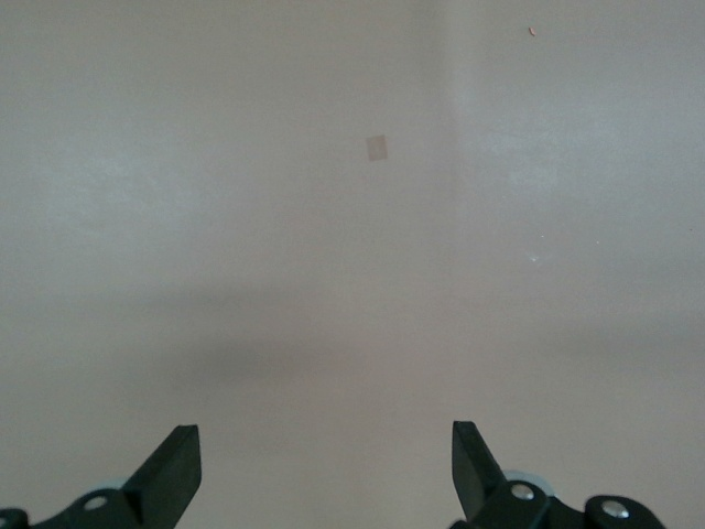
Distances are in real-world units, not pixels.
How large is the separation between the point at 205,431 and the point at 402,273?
0.35 meters

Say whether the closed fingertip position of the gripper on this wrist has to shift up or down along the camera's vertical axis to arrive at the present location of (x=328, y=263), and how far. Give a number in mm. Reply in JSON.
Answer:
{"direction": "up", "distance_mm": 69}

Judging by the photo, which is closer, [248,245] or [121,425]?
[248,245]

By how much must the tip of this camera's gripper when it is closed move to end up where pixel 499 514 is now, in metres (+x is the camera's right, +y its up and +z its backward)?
(0.044, 0.005, 0.066)

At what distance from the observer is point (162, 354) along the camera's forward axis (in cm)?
58.6

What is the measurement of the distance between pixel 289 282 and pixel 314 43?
0.30 m

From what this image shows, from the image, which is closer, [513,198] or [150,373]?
[513,198]

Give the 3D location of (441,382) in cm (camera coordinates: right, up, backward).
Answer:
(11.4, -15.2, -57.2)

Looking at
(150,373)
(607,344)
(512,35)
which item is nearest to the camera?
(512,35)

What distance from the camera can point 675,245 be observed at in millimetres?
530

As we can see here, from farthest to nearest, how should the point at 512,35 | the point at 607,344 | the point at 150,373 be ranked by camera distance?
the point at 150,373 → the point at 607,344 → the point at 512,35

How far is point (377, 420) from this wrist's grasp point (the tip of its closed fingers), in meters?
0.45

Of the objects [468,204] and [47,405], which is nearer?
[468,204]

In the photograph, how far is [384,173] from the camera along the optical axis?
1.760 feet

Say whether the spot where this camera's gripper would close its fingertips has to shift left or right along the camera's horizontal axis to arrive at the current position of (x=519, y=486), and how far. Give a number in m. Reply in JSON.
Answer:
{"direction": "right", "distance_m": 0.050}

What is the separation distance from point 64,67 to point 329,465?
630 mm

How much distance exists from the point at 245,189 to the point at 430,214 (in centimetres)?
23.9

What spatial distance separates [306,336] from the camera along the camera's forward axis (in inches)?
22.52

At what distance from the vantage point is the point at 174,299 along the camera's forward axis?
1.883ft

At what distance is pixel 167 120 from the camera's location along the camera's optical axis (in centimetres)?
54.1

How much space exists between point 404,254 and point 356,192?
100 millimetres

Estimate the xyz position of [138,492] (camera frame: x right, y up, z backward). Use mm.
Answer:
(-59, -60, -114)

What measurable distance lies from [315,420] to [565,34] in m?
0.58

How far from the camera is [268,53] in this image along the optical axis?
52.3cm

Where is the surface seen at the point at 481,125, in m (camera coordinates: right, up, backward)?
(0.155, 0.177, -0.522)

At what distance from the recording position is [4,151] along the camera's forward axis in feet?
1.82

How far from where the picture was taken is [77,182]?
557 millimetres
